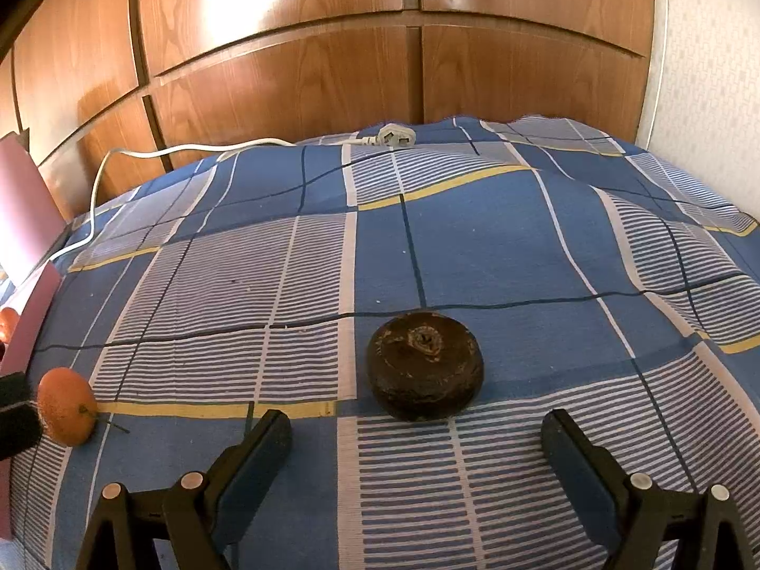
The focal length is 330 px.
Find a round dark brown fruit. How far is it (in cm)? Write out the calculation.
Pixel: (423, 359)
Opposite edges: (367, 370), (482, 361)
Apparent size = √((482 − 367)² + (370 − 361)²) = 115 px
Real size ≈ 4.0 cm
Depth = focal length × real size ÷ apparent size = 330 × 4.0 ÷ 115 = 11.5 cm
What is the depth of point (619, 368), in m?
0.125
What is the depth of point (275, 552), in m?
0.078
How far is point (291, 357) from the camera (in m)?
0.135
